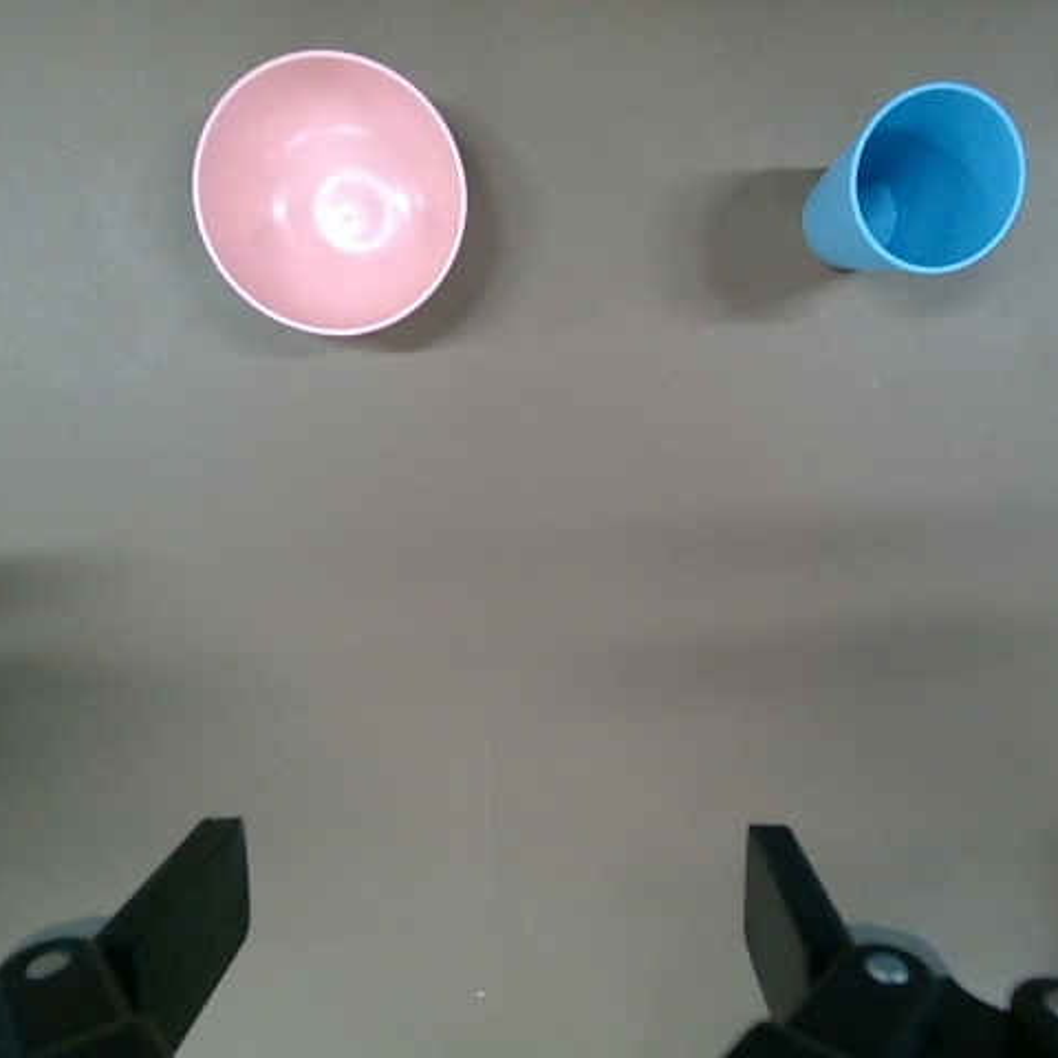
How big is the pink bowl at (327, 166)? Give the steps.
Physical size ~ 13.6 cm
Opposite edges: (228, 91), (430, 294)
Apparent size = sqrt((430 - 228)**2 + (294 - 91)**2) = 286 px
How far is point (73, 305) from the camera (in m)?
0.479
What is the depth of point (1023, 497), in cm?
53.2
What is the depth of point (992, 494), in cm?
53.0
